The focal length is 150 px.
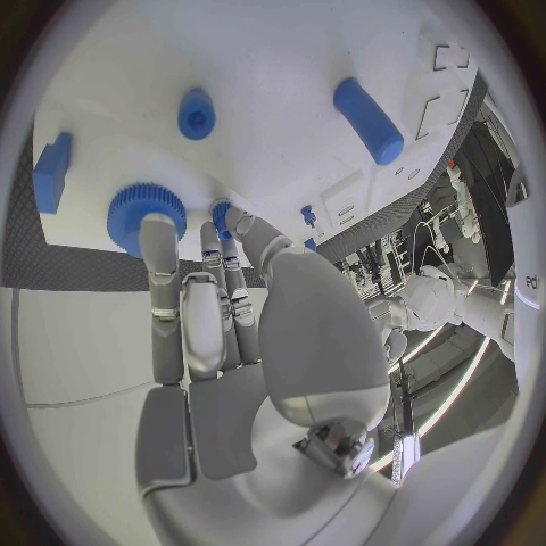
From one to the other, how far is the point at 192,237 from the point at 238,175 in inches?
3.26

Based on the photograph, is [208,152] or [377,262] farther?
[377,262]

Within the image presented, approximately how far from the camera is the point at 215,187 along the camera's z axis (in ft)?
0.342

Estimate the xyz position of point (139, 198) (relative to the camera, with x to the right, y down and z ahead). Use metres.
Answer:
(-0.080, -0.037, 0.071)

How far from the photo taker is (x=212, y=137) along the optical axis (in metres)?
0.062

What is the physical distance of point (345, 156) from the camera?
0.374ft

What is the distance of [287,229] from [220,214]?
115mm

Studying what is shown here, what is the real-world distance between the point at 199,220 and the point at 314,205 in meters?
0.130

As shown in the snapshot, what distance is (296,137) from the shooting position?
7.8 cm

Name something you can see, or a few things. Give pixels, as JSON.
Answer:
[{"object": "blue toothed gear", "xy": [145, 213]}]

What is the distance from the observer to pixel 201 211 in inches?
4.71

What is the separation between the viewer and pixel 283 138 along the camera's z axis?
0.077m

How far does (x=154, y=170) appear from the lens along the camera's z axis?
0.229 ft

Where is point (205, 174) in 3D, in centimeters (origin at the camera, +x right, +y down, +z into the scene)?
(-4.2, -5.3, 9.0)

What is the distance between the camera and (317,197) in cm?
16.2

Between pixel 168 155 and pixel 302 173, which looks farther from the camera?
pixel 302 173

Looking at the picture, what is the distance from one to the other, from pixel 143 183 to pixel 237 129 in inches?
2.57

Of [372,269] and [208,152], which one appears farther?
[372,269]
